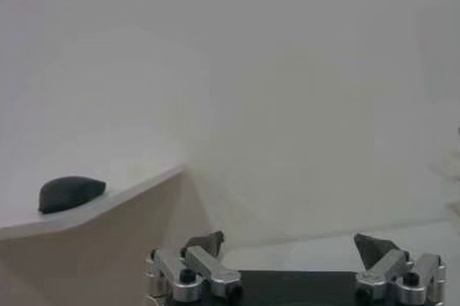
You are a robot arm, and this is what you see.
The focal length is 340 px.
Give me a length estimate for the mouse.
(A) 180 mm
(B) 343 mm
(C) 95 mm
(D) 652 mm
(C) 95 mm
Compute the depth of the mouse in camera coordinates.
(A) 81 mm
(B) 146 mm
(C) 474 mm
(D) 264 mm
(C) 474 mm
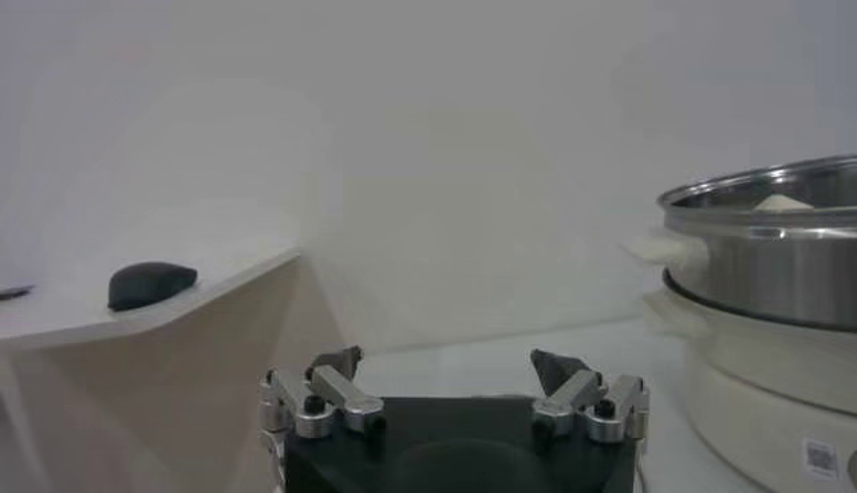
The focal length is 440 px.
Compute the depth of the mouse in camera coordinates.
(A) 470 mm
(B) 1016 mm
(A) 470 mm
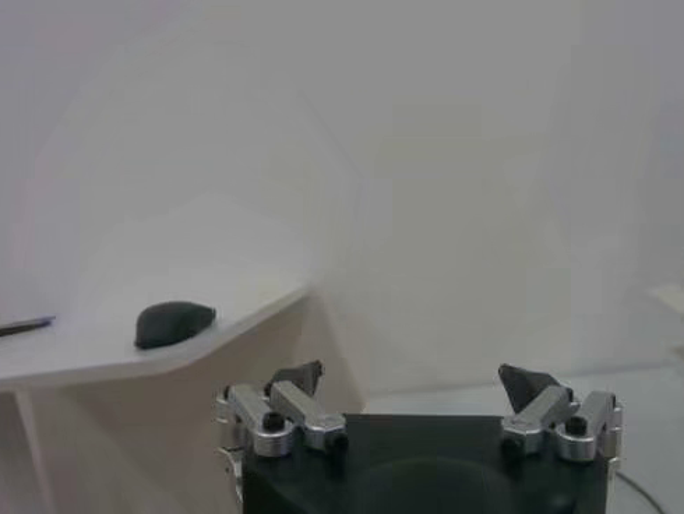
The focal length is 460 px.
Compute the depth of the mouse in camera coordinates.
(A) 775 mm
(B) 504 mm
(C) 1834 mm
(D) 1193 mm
(B) 504 mm
